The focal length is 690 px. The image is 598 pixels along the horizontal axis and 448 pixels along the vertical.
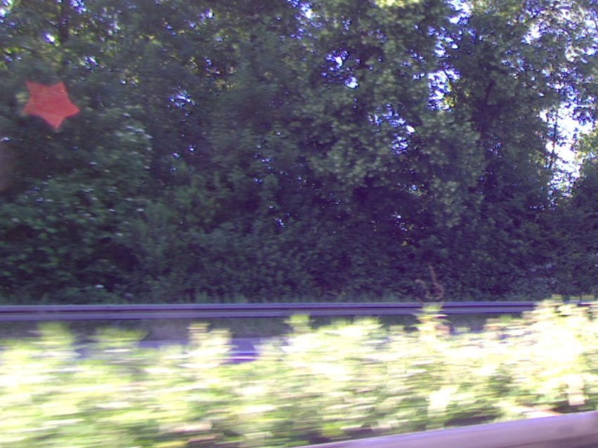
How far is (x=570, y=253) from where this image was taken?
24.1 m

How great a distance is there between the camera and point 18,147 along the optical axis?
18302 millimetres

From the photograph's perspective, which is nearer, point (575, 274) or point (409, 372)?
point (409, 372)

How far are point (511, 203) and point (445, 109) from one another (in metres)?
4.55

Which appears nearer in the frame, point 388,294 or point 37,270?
point 37,270

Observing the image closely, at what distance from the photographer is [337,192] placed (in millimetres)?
20278

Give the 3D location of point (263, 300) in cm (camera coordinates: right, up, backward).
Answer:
(-83, -181, -1728)

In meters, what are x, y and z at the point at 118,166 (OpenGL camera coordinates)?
(-4.66, 1.44, -19.40)

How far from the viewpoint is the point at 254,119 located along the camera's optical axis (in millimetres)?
21476

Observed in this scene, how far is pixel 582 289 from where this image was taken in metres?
24.4

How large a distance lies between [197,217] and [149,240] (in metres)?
1.70

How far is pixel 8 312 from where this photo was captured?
50.3ft

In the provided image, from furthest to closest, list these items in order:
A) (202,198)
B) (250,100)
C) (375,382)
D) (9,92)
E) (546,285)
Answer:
1. (546,285)
2. (250,100)
3. (202,198)
4. (9,92)
5. (375,382)

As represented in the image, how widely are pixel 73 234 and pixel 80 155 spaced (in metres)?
1.99

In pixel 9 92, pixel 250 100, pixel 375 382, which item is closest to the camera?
pixel 375 382

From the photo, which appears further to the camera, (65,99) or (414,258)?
(414,258)

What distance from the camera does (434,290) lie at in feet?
73.2

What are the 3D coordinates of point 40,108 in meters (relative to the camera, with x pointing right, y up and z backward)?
(-5.95, 2.58, -17.63)

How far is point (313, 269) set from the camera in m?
21.1

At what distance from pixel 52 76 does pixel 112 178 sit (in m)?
4.71

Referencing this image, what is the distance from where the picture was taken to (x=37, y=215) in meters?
18.2

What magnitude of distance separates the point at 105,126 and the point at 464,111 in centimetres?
1160

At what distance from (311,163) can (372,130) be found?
2.20 metres
